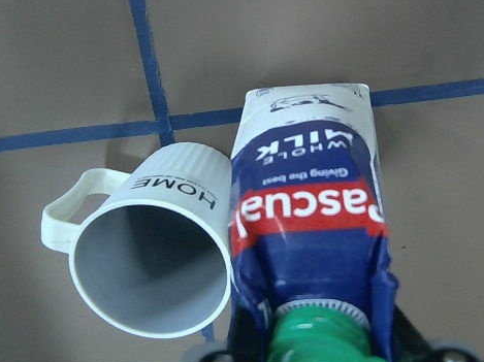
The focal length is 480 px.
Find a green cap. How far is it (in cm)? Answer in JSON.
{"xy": [320, 347], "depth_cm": 12.5}
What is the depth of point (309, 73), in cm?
30.1
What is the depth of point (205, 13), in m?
0.293
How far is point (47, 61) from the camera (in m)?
0.308
